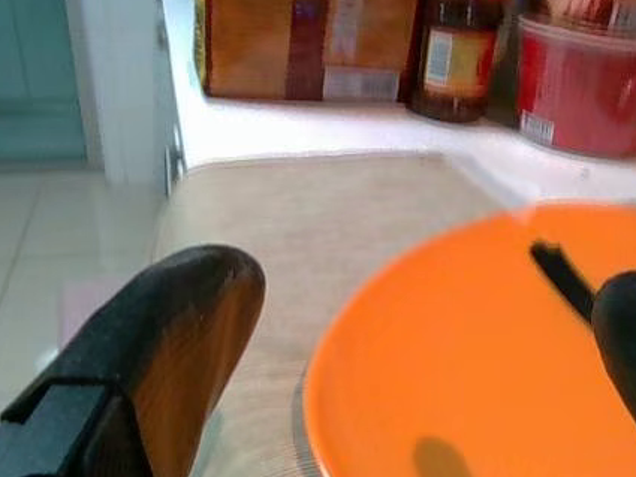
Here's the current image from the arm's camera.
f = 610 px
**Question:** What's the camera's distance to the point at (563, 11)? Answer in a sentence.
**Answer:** The depth is 44.2 cm.

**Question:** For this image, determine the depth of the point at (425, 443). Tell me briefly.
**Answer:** Somewhere near 17.5 cm.

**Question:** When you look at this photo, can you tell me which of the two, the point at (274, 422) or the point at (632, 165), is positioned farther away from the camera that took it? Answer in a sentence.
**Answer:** The point at (632, 165) is more distant.

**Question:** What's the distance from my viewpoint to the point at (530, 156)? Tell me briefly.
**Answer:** 43.4 cm.

